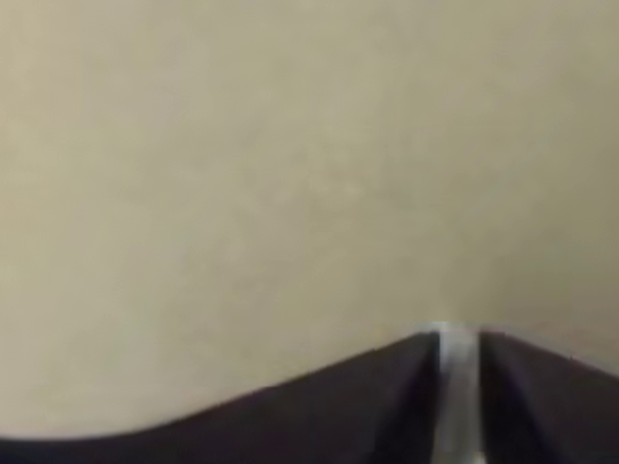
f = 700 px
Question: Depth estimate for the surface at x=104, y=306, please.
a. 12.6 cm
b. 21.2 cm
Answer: b

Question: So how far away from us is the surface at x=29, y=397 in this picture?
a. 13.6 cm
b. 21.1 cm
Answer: b

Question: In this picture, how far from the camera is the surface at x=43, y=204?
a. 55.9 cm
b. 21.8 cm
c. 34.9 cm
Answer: b

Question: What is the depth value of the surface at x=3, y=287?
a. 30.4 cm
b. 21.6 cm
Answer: b

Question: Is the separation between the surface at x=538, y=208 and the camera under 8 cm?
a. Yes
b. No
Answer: b

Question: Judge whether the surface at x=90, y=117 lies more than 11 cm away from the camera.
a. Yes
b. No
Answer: a

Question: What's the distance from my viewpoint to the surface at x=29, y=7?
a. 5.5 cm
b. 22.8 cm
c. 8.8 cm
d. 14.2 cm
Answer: b

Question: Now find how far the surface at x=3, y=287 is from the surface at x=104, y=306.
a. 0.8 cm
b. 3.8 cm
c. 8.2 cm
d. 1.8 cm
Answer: b

